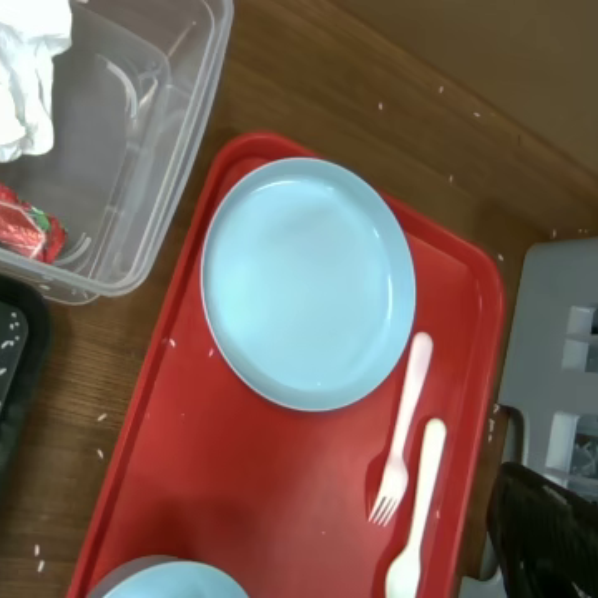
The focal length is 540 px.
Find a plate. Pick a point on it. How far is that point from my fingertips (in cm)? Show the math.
Where the fingertips would meet: at (226, 491), depth ≈ 9.5 cm
Plate: at (306, 256), depth ≈ 40.9 cm
Ahead = object depth - fingertip depth = 40.9 - 9.5 = 31.4 cm
Right of the fingertips ≈ 5.7 cm
Down from the fingertips ≈ -6.7 cm
Straight-line distance = √(ahead² + right² + down²) = √(31.4² + 5.7² + (-6.7)²) = 32.6 cm
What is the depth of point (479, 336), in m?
0.48
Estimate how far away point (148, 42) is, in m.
0.37
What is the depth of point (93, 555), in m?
0.33
